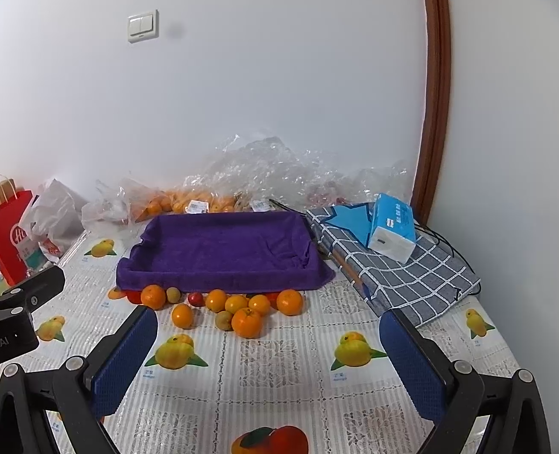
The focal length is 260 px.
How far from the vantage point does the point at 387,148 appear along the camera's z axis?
695mm

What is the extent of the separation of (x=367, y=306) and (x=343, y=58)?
59.3 cm

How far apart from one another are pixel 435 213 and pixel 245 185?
0.573 metres

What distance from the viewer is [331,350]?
329mm

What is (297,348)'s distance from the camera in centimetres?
33.4

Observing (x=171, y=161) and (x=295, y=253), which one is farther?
(x=171, y=161)

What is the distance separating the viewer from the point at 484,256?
0.513 metres

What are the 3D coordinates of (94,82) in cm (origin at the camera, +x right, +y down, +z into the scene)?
(-52.3, -42.3, 52.8)

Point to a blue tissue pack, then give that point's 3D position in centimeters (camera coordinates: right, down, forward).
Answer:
(391,224), at (21.3, -0.5, 46.9)

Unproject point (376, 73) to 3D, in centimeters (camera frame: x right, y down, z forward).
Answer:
(26.6, -41.5, 59.0)

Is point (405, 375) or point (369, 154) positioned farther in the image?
point (369, 154)

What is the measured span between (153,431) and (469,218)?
786mm

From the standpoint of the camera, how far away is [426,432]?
0.676 ft

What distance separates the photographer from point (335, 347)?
0.335 meters

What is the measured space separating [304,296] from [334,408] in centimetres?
19.8

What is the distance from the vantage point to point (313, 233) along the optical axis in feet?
1.843

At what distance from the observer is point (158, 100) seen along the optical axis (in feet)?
1.935

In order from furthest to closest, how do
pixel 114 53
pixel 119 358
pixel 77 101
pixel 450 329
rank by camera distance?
1. pixel 77 101
2. pixel 114 53
3. pixel 450 329
4. pixel 119 358

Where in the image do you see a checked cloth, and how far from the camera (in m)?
(412, 276), 0.442 m
